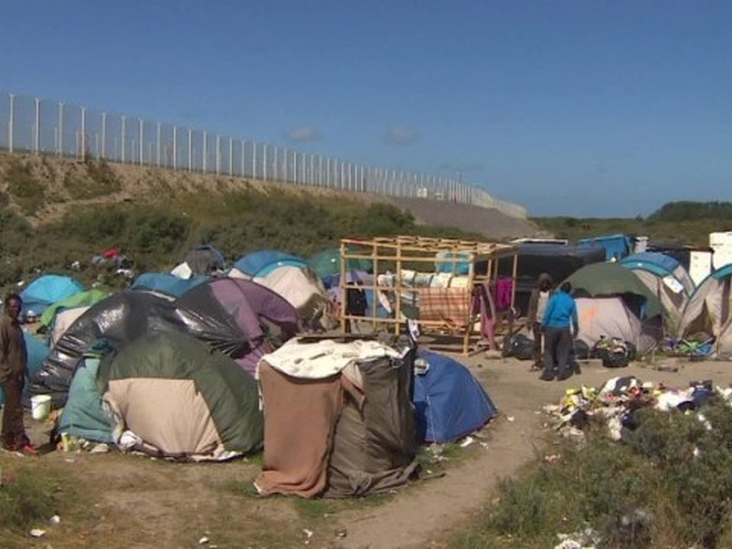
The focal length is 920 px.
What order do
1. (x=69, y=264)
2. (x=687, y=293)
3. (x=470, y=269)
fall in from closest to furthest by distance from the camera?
(x=470, y=269) → (x=687, y=293) → (x=69, y=264)

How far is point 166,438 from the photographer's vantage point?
32.5 ft

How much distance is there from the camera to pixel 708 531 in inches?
261

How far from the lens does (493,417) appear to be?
40.7 ft

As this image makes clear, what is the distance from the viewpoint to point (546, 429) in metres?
12.1

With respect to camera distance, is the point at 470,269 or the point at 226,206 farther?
the point at 226,206

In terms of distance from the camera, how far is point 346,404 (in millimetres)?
8859

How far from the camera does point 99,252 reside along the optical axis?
29831 mm

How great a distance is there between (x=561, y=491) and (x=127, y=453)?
4887 millimetres

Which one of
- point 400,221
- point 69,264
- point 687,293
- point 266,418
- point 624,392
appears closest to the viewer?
point 266,418

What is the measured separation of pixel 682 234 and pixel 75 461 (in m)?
57.8

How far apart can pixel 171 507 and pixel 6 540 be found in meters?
1.72

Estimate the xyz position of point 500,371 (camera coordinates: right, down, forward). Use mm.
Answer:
(2328, 1673, 15957)

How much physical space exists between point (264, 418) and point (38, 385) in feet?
13.9

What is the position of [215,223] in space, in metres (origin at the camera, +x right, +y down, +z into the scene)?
(-5.99, -2.04, 36.38)

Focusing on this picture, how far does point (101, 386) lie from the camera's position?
34.1ft

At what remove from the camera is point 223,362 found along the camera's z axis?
10404 millimetres

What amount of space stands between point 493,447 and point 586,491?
395cm

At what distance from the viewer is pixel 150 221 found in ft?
111

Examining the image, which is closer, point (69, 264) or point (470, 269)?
point (470, 269)

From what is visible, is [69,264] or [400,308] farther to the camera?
[69,264]

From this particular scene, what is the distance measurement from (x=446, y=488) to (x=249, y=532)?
2346 millimetres

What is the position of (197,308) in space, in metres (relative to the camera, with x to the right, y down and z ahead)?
(-2.46, 0.50, 13.30)
